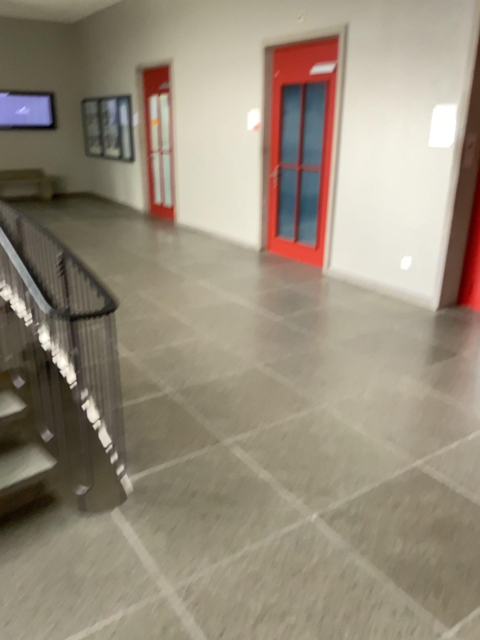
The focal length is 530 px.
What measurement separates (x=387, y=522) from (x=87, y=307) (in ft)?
5.69

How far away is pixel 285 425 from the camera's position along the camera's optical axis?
2994mm

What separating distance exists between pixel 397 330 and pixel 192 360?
174 centimetres

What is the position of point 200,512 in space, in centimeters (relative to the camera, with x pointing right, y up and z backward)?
(-17, -86, -229)

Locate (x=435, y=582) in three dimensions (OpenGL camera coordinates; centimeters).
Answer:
(72, -99, -195)

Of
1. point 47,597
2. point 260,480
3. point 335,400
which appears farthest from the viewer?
point 335,400

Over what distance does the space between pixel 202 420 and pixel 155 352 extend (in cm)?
102

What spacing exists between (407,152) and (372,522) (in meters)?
3.49

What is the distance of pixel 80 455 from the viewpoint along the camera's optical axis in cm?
235

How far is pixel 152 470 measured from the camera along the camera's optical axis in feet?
8.48

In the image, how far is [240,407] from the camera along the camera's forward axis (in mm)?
3168

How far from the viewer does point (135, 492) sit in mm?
2436

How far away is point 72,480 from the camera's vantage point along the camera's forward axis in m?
2.24

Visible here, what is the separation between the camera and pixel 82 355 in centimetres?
283

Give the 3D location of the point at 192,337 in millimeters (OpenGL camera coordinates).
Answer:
(-368, -194, -4188)

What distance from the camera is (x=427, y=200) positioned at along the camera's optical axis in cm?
465

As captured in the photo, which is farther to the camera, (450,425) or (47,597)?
(450,425)

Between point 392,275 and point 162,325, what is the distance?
2.21 m

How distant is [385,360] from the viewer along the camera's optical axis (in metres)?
3.82

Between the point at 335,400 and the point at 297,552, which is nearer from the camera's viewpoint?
the point at 297,552

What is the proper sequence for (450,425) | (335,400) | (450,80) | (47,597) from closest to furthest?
(47,597)
(450,425)
(335,400)
(450,80)

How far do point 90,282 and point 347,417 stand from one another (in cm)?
164
